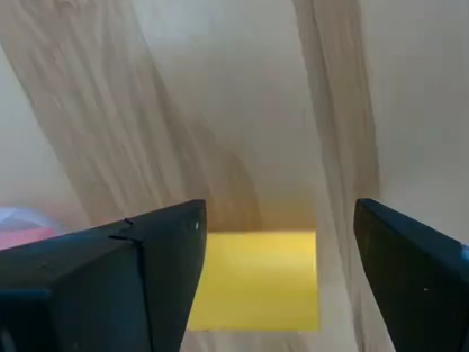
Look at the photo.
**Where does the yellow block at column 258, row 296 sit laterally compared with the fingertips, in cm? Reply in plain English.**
0.7 cm to the left to line up with the yellow block at column 258, row 296.

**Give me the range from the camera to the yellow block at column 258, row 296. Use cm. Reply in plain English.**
I'd estimate 10.1 cm.

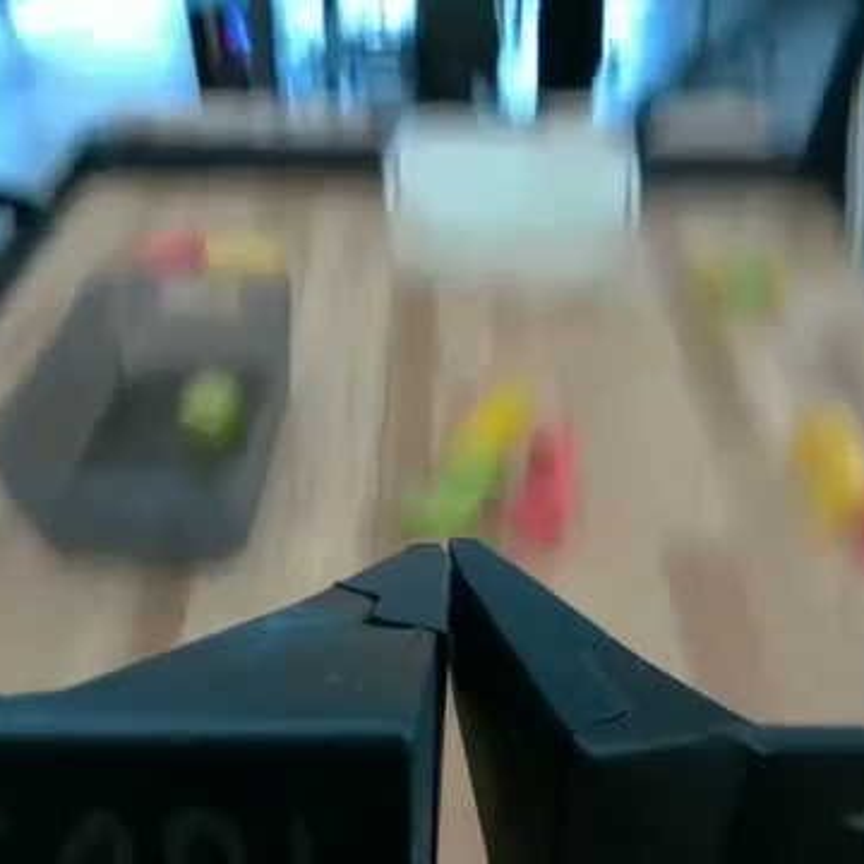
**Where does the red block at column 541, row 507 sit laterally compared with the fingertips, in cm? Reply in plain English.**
8.5 cm to the right to line up with the red block at column 541, row 507.

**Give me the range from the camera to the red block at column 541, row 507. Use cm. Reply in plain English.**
I'd estimate 43.6 cm.

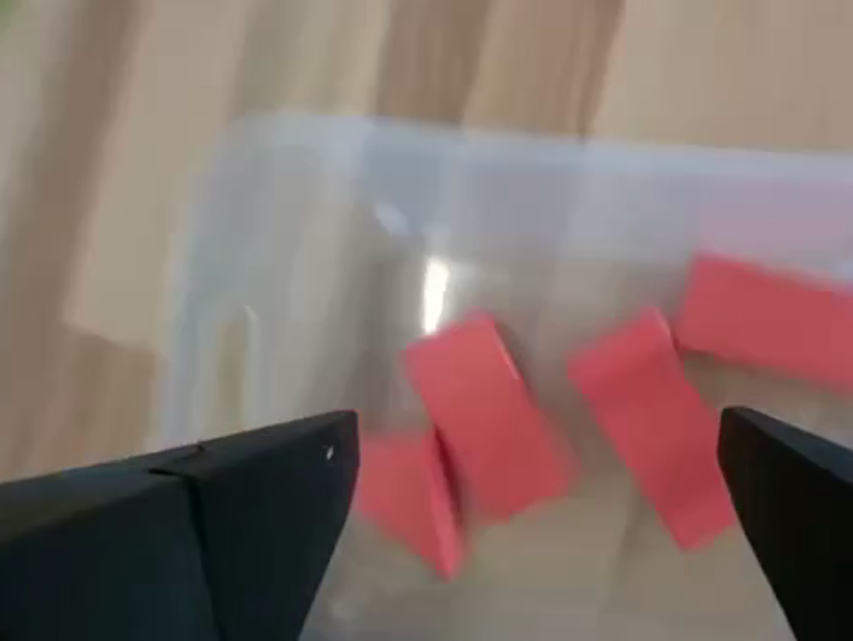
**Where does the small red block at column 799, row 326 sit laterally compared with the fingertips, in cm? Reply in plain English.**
7.8 cm to the right to line up with the small red block at column 799, row 326.

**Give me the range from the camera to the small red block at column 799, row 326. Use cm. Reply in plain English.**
I'd estimate 16.5 cm.

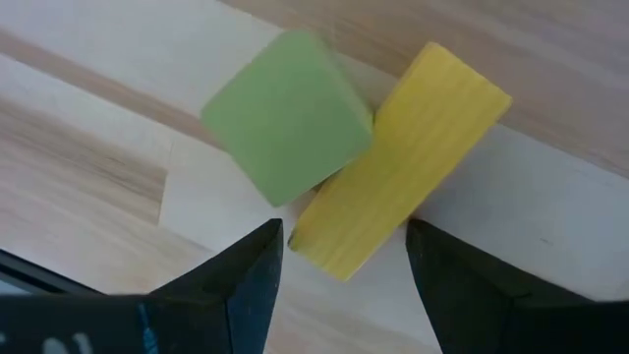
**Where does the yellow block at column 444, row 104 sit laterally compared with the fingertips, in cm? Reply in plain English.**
2.0 cm to the right to line up with the yellow block at column 444, row 104.

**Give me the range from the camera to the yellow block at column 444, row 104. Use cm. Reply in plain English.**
I'd estimate 7.7 cm.

